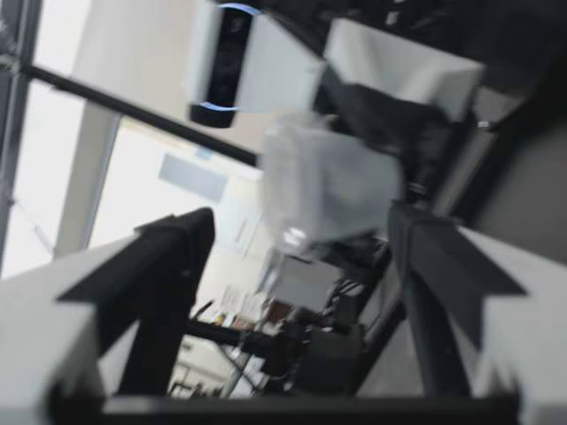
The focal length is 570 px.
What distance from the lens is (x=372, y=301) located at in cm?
96.0

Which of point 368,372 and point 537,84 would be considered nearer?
point 537,84

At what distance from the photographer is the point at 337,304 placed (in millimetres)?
961

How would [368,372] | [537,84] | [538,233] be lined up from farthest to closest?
[368,372], [537,84], [538,233]

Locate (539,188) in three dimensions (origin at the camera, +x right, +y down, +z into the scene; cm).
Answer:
(23.3, -2.9, 50.8)

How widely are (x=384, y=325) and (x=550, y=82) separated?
14.69 inches

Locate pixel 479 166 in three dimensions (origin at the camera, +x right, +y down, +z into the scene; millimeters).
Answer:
(230, -63, 653)

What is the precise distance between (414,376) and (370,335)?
0.24 m

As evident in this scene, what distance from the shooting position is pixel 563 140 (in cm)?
49.8

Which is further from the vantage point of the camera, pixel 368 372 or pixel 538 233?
pixel 368 372

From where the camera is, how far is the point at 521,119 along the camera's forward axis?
62.4 cm

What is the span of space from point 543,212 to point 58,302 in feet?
1.59

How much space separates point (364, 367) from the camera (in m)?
0.82

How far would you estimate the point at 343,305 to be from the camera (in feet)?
3.16

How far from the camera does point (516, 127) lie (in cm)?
63.0

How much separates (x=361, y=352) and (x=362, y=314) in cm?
16.6

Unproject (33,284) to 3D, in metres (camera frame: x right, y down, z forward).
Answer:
(-0.032, 0.008, 0.073)

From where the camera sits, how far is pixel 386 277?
93.2 cm

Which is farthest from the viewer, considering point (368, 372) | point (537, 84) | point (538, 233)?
point (368, 372)

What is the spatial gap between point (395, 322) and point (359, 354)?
82 millimetres

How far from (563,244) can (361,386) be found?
0.46 metres

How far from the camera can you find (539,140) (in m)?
0.55
